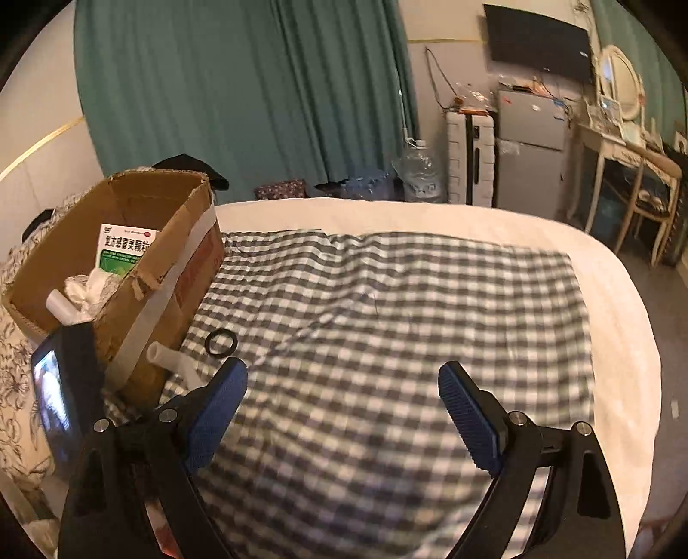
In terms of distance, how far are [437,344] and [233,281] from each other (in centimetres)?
25.9

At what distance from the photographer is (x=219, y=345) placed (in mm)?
251

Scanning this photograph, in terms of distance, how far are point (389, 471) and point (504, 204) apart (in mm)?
1555

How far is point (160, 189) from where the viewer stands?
11.37 inches

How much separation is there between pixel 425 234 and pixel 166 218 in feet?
1.195

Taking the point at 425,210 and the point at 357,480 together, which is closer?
the point at 357,480

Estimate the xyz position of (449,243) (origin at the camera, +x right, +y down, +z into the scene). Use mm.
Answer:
(116, -49, 270)

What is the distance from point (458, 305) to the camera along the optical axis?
0.735 feet

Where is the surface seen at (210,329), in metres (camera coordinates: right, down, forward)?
(-0.151, 0.047, 0.272)

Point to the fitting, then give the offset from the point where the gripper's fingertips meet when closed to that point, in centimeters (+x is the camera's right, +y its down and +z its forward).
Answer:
[166, 357], offset (-18.5, 3.5, 9.4)

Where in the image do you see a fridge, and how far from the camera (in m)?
(531, 151), 0.981 m

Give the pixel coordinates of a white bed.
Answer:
(624,344)

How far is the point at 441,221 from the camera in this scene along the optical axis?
0.327 metres

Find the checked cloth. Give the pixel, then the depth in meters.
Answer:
[387, 323], 0.232 meters

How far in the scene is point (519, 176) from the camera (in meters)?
1.102

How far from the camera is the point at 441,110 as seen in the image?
1354mm

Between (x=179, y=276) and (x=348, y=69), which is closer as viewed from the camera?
(x=179, y=276)

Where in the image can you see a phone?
[52, 404]

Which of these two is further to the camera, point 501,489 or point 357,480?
point 357,480

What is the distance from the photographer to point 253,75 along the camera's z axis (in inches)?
49.08

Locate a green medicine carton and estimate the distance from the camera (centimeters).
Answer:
(123, 250), 18.2 centimeters

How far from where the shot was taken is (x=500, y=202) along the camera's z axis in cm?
126.6

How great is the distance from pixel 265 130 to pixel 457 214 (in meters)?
1.679
